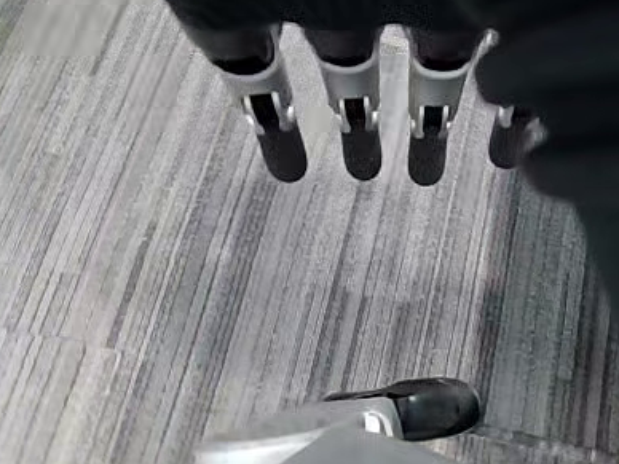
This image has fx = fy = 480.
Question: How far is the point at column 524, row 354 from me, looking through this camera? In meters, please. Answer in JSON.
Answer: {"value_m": 0.532}

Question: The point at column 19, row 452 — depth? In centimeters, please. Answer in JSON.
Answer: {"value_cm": 58.5}

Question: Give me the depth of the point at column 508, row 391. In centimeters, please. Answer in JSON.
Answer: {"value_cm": 52.7}

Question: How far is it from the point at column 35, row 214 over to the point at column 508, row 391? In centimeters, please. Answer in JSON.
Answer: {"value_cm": 61.1}

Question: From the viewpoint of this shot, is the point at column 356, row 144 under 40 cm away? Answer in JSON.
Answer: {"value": true}

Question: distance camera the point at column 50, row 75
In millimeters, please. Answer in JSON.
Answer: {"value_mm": 700}

